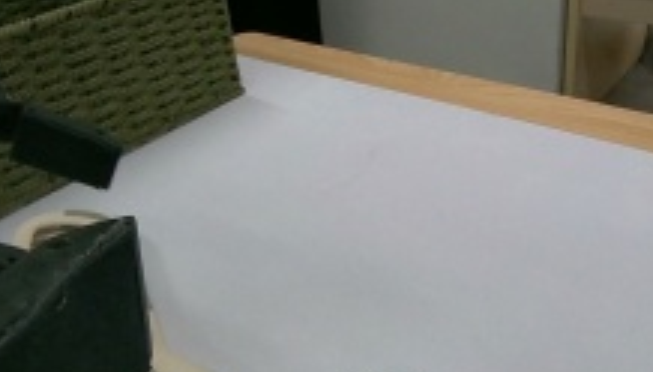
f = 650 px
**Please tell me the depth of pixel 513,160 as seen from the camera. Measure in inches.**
17.7in.

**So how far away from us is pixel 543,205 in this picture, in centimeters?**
40.1cm.

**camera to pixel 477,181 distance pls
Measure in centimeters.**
43.3cm.

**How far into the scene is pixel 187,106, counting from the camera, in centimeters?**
56.1cm.

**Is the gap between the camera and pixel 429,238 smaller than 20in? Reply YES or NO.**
YES.

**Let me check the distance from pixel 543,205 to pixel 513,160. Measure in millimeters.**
58mm.

